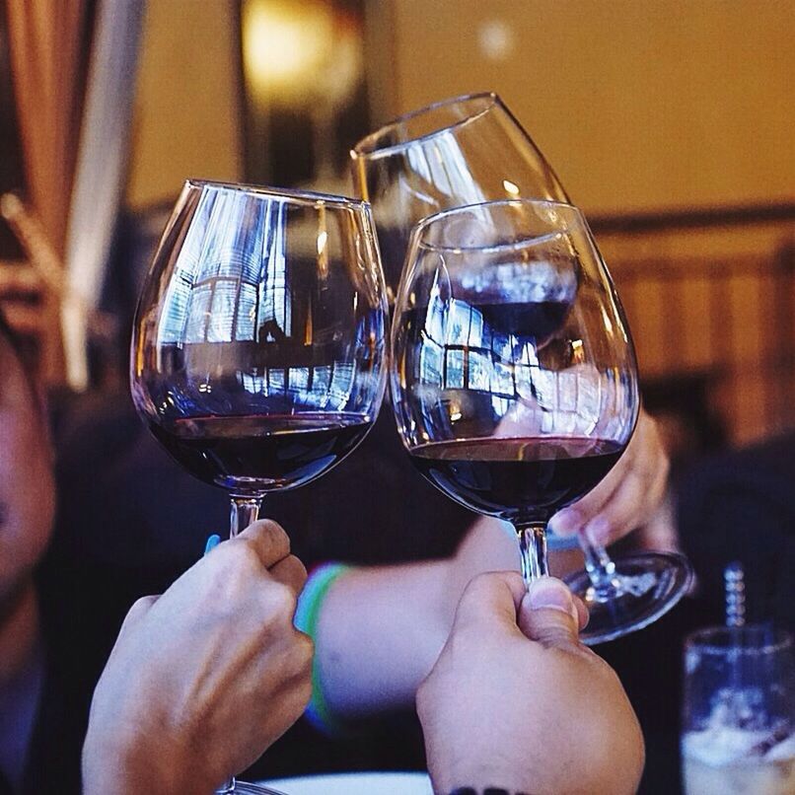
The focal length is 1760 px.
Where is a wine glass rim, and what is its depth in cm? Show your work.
Pixel: (281, 193)
Endpoints: (186, 181), (368, 205)
Size in pixels = √((368 − 186)² + (205 − 181)²) = 184 px
Real size ≈ 6.2 cm
Depth = focal length × real size ÷ size in pixels = 1760 × 6.2 ÷ 184 = 59.3 cm
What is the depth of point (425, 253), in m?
0.597
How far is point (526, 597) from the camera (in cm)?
57.9
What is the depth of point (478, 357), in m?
0.578
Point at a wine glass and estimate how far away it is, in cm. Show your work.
Pixel: (473, 176)
Endpoints: (422, 108), (643, 625)
Size in pixels = √((643 − 422)² + (625 − 108)²) = 562 px
Real size ≈ 22.8 cm
Depth = focal length × real size ÷ size in pixels = 1760 × 22.8 ÷ 562 = 71.4 cm
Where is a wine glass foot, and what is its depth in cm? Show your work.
Pixel: (632, 594)
Endpoints: (580, 633), (689, 564)
Size in pixels = √((689 − 580)² + (633 − 564)²) = 129 px
Real size ≈ 5.4 cm
Depth = focal length × real size ÷ size in pixels = 1760 × 5.4 ÷ 129 = 73.7 cm
